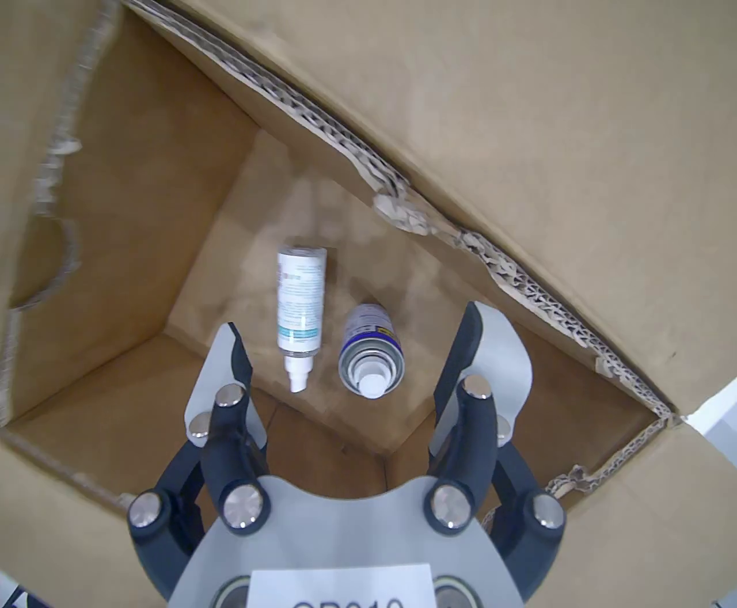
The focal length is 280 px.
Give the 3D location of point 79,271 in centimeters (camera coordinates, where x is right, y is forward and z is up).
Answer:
(-15.5, 13.7, 1.8)

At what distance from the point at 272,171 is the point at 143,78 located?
0.127 metres

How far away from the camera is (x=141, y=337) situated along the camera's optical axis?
9.47 inches

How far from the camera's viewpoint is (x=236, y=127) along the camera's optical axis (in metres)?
0.190

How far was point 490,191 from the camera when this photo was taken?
96mm

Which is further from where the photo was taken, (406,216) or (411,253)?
(411,253)

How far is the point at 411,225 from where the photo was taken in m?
0.116

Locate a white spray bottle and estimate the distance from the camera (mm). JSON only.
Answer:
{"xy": [299, 300], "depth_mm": 229}

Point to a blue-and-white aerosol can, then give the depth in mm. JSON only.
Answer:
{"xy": [369, 352], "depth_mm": 178}

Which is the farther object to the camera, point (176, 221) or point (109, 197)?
point (176, 221)

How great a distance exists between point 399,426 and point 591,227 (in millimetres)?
275

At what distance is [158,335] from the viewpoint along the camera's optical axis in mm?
266

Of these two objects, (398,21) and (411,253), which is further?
(411,253)

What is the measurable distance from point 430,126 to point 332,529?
11.2cm

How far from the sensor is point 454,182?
0.096 metres

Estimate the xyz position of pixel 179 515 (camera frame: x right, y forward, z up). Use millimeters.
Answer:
(-49, 68, -54)

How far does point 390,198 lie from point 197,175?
154mm

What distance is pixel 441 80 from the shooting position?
0.277 feet

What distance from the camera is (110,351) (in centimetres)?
20.7
